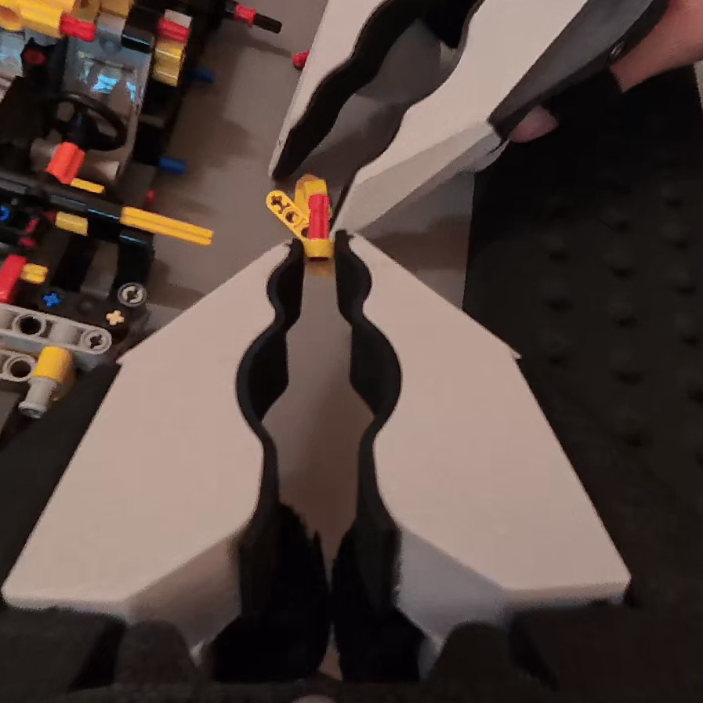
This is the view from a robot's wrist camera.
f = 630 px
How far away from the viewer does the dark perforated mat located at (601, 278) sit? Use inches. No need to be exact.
The dark perforated mat located at (601, 278) has a depth from the camera of 9 inches.
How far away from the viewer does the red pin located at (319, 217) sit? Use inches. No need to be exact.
The red pin located at (319, 217) has a depth from the camera of 6 inches.
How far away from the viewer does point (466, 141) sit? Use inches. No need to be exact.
Point (466, 141) has a depth from the camera of 7 inches.
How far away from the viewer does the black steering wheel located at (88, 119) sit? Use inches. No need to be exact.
The black steering wheel located at (88, 119) has a depth from the camera of 7 inches.
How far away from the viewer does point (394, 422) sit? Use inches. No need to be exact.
Point (394, 422) has a depth from the camera of 3 inches.
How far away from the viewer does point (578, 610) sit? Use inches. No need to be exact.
Point (578, 610) has a depth from the camera of 3 inches.
